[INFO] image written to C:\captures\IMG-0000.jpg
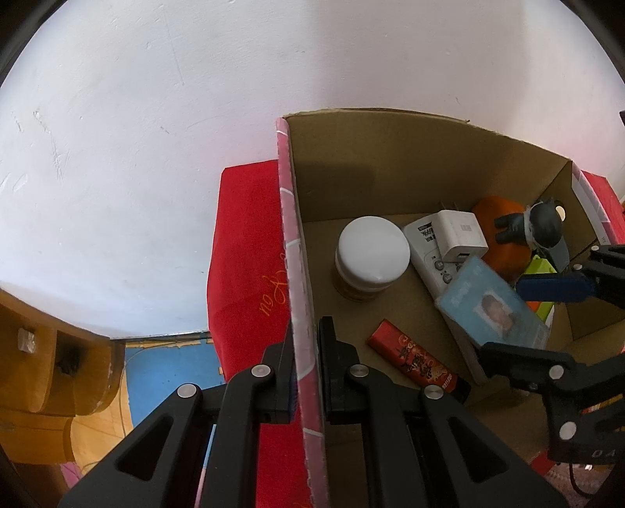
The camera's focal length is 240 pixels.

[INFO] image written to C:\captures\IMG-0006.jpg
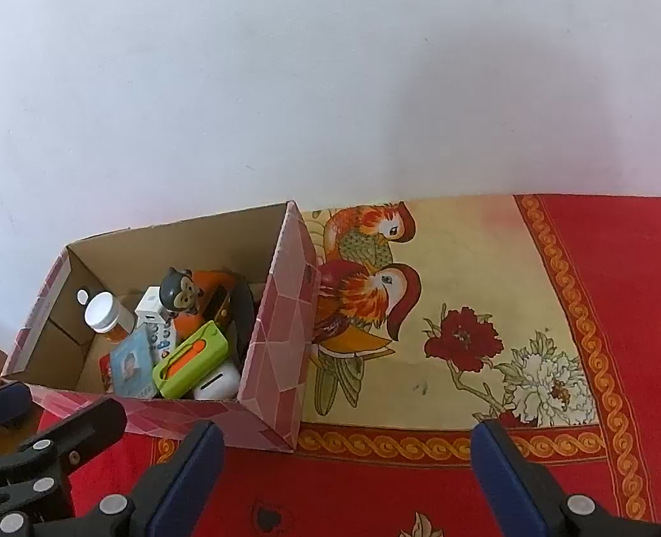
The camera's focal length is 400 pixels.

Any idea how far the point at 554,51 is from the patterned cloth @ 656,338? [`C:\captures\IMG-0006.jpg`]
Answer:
25.0 centimetres
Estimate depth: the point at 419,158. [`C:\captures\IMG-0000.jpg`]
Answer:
16.0 centimetres
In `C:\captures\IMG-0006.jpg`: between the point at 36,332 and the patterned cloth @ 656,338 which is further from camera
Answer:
The point at 36,332
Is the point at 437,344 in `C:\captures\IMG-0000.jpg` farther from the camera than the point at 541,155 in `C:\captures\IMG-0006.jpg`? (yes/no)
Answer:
No
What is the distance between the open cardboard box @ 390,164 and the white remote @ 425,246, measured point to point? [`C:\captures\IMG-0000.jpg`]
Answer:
6.8 centimetres
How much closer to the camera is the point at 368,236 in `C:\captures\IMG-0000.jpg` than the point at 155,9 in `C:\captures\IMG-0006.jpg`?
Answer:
12.4 centimetres
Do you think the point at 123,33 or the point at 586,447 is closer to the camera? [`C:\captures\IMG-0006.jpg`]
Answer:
The point at 586,447
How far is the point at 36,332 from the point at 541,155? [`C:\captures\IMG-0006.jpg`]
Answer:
52.8 centimetres
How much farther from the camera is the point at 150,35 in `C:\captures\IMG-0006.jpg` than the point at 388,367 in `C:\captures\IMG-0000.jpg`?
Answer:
12.7 centimetres
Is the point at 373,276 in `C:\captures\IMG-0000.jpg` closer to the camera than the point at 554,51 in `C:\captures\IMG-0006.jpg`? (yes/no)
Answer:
Yes
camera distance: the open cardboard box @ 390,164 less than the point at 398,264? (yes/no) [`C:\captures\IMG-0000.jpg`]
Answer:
No
